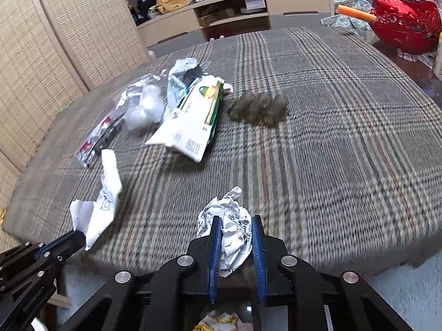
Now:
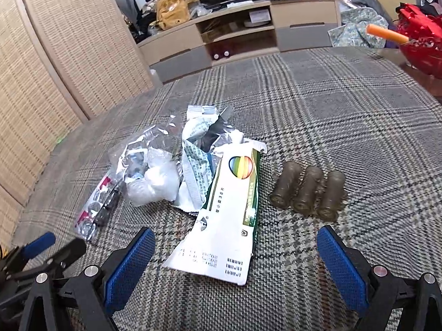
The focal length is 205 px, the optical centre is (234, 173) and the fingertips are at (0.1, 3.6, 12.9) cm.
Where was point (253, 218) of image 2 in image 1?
[213, 120]
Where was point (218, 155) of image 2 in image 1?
[192, 86]
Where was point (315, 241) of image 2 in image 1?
[260, 140]
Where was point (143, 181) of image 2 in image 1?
[138, 107]
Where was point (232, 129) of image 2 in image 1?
[207, 75]
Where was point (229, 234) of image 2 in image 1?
[192, 126]
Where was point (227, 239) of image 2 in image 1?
[191, 128]
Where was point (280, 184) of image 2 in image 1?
[236, 104]
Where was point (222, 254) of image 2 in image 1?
[185, 135]
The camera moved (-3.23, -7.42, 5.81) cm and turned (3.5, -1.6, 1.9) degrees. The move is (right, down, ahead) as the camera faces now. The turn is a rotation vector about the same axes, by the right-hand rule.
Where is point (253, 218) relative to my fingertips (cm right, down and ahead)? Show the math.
Match in image 1: (213, 120)
Lens distortion: small
Without the rotation = (213, 120) rotated by (-3.5, 1.6, -1.9) degrees = (218, 134)
Parallax in y = 134 − 218 = -84 px
Pixels from centre = 134 − 173 = -39 px
Depth = (focal length × move down − pixels from centre × move ahead) / parallax = (205 × (-7.42) − (-39) × 5.81) / (-84) = (-1521.1 − (-226.59)) / (-84) = -1294.51 / (-84) = 15.4 cm
Right of the camera = (x − centre x) × depth / focal length = (253 − 234) × 15.4 / 205 = 1.4 cm
Down from the camera = (y − centre y) × depth / focal length = (218 − 173) × 15.4 / 205 = 3.4 cm
From the fingertips = (right, down, depth) − fingertips = (1.4, 3.4, 15.4) − (0.1, 3.6, 12.9) = (1.3, -0.2, 2.5) cm
Would closing now pinch that exact spot? no
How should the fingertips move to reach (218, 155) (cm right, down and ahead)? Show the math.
Match in image 1: (192, 86)
Lens distortion: too large to triangulate
Depth ≈ 17.4 cm
Right of the camera = (x − centre x) × depth / focal length = (218 − 234) × 17.4 / 205 = -1.4 cm
Down from the camera = (y − centre y) × depth / focal length = (155 − 173) × 17.4 / 205 = -1.5 cm
From the fingertips = (right, down, depth) − fingertips = (-1.4, -1.5, 17.4) − (0.1, 3.6, 12.9) = (-1.5, -5.1, 4.5) cm
Would closing now pinch that exact spot? no
